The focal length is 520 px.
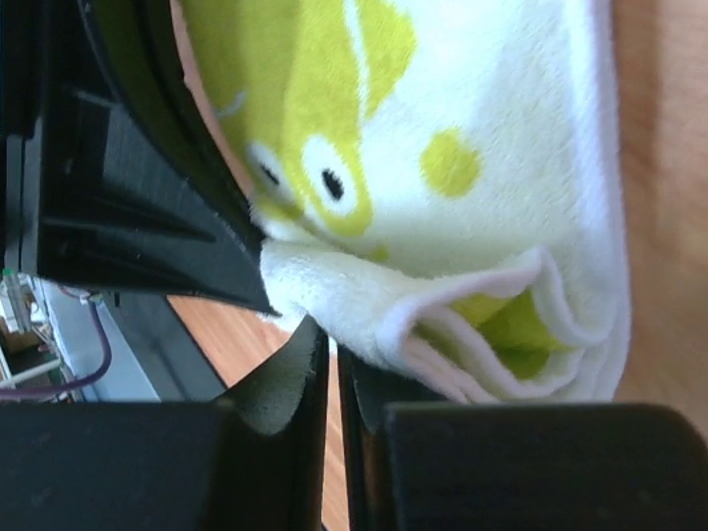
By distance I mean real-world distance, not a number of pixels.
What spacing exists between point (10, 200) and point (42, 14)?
0.054 metres

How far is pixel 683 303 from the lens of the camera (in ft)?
0.307

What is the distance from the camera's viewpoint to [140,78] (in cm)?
13.2

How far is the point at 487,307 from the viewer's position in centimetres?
11.3

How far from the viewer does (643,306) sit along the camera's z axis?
0.326ft

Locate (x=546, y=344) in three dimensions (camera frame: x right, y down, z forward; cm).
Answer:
(4.1, 1.7, 11.2)

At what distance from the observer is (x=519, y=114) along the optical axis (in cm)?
9.9

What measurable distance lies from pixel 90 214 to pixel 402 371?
4.25 inches

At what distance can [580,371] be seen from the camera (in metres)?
0.111

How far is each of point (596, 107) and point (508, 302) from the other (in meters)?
0.043

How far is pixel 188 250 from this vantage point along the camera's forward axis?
164 millimetres

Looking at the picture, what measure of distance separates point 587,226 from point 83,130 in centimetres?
13.1

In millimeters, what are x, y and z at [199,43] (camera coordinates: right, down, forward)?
(-50, -72, 163)

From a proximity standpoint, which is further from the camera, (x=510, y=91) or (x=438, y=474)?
(x=510, y=91)

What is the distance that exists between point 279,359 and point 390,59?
0.070 meters

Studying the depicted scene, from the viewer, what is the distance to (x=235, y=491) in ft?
0.135

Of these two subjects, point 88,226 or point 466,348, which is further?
point 88,226

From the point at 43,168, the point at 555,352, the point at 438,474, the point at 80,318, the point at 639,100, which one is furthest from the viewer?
the point at 80,318

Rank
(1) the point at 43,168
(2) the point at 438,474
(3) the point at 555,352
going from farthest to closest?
(1) the point at 43,168
(3) the point at 555,352
(2) the point at 438,474

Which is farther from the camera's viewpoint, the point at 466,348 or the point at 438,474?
the point at 466,348

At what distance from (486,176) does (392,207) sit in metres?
0.028

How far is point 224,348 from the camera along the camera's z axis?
0.282m

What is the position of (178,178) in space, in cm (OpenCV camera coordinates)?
(-5.2, -2.6, 14.9)
